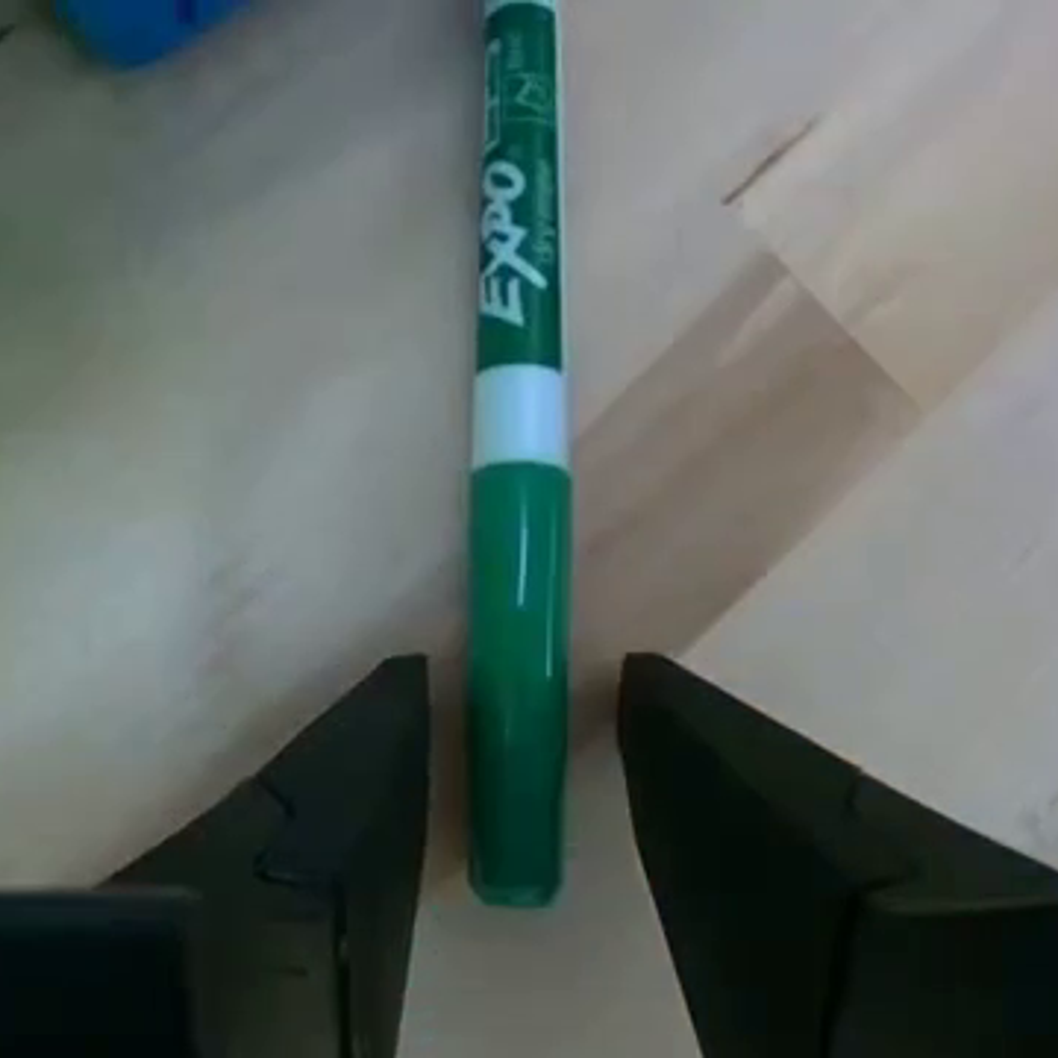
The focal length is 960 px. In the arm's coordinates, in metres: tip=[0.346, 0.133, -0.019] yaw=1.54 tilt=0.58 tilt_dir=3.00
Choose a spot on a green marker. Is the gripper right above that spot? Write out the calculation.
Green marker: at (518, 442)
Spot straight below the gripper: (531, 704)
Offset right in the image ≈ -0.003 m
Offset up in the image ≈ 0.028 m
Image right, in the arm's axes = (cos(yaw), sin(yaw)) = (cos(1.54), sin(1.54)) = (0.031, 1.000)
Image up, in the arm's axes = (-sin(yaw), cos(yaw)) = (-1.000, 0.031)
Move = offset right · image right + offset up · image up = -0.003 · (0.031, 1.000) + 0.028 · (-1.000, 0.031) = (-0.028, -0.002) m
Goal = tip + move = (0.346, 0.133) + (-0.028, -0.002) = (0.318, 0.131) m
Length of the move = √((-0.028)² + (-0.002)²) = 0.028 m
Lined up (within 0.02 m)? 0.028 ≥ 0.02, so no
